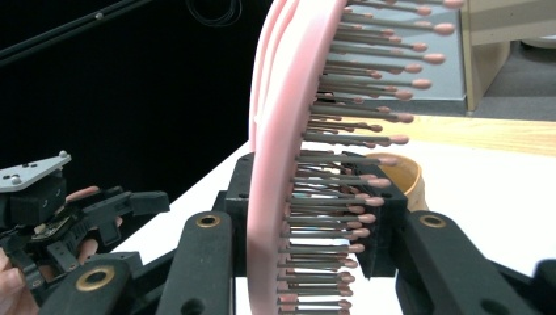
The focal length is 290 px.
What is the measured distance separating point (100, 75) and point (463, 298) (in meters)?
1.270

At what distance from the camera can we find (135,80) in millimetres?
1156

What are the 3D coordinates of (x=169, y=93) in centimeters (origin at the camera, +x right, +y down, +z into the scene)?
(-48.0, -28.2, 127.0)

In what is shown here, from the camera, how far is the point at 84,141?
1054 mm

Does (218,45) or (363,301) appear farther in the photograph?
(218,45)

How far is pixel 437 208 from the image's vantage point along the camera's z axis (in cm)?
30.0

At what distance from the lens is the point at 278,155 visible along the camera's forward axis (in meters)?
0.064

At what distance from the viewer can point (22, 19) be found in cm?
88.9

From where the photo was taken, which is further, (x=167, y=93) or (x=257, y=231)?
(x=167, y=93)

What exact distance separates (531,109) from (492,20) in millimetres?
439

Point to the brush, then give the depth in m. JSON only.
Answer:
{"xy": [282, 131], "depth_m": 0.062}

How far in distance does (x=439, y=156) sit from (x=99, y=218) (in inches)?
15.67

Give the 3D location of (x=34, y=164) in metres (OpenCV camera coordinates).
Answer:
(-0.219, 0.007, 0.255)

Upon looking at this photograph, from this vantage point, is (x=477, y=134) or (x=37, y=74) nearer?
(x=477, y=134)

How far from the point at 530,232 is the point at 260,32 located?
59.26 inches

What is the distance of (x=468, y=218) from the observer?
27.7 cm

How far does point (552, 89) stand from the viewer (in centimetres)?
127.5

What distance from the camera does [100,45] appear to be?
41.26 inches
